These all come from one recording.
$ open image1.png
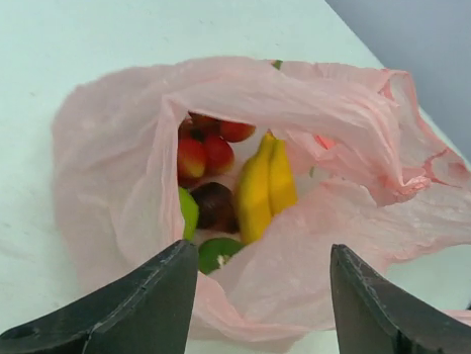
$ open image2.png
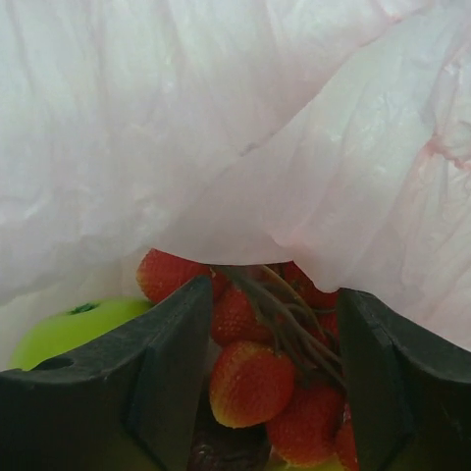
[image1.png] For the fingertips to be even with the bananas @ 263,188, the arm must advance 20.4 cm.
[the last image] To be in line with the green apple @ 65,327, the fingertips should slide 8.9 cm left.
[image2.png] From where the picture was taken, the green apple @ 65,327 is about 18.1 cm away.
